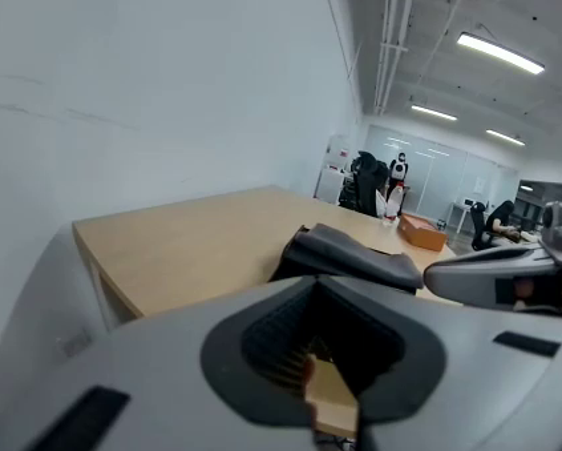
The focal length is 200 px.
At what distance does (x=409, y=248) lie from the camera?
71.8 cm

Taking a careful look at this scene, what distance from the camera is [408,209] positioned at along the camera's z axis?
4.278m

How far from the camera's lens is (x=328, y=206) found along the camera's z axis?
1059 millimetres

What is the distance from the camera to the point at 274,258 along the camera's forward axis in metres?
0.469

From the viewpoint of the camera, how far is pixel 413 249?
28.19 inches

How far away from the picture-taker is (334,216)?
0.912m

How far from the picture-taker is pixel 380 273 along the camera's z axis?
34.3 centimetres

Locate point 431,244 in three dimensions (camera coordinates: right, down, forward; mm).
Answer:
(643, 109, 740)

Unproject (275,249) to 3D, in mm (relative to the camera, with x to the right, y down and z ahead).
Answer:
(-14, 60, 510)

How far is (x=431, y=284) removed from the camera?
151mm

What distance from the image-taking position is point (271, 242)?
0.536 metres
